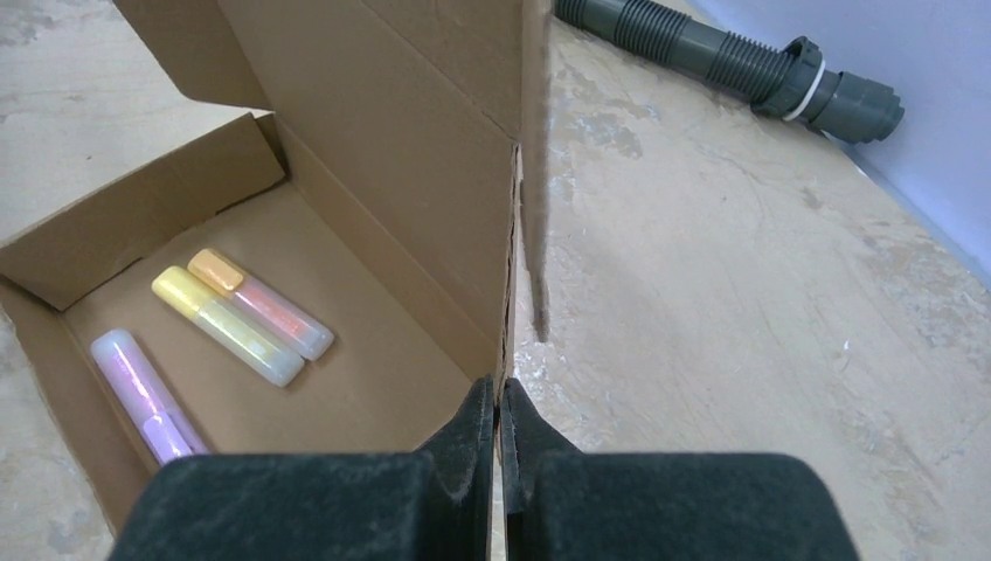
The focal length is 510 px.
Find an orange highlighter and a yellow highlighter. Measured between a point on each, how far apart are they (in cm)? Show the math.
Orange highlighter: pixel (304, 333), depth ≈ 33.0 cm
Yellow highlighter: pixel (235, 332), depth ≈ 32.6 cm
Difference in the image plane ≈ 4.4 cm
Depth difference = 33.0 − 32.6 = 0.4 cm
Straight-line distance = √(difference in the image plane² + depth difference²) = √(4.4² + 0.4²) = 4.4 cm
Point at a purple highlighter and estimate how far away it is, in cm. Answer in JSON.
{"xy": [166, 431], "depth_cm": 29.2}
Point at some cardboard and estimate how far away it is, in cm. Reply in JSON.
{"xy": [348, 193], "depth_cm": 29.6}
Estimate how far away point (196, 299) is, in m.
0.334
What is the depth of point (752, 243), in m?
0.406
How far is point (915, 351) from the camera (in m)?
0.367
